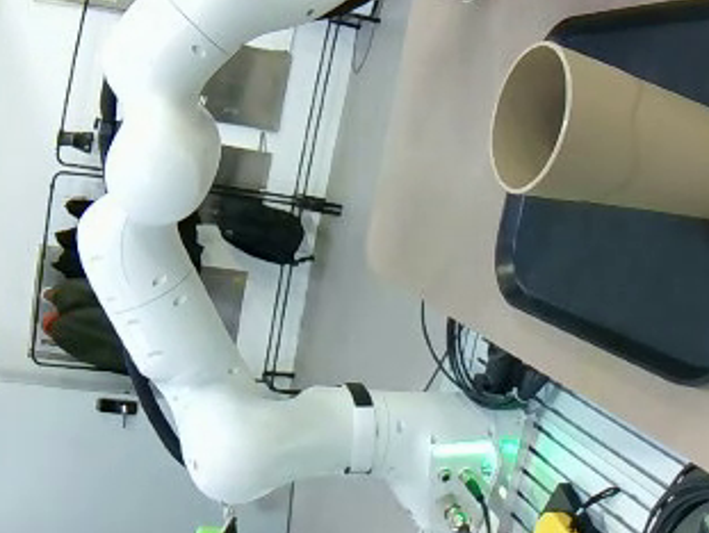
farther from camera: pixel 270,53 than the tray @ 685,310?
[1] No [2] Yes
[2]
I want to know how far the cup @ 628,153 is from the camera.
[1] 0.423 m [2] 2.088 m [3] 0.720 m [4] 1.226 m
[1]
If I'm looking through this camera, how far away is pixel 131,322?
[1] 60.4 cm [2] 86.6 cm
[2]
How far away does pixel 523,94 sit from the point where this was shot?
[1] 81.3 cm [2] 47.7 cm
[2]
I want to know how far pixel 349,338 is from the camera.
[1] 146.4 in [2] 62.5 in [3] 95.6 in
[1]
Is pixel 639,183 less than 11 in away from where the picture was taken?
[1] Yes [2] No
[2]
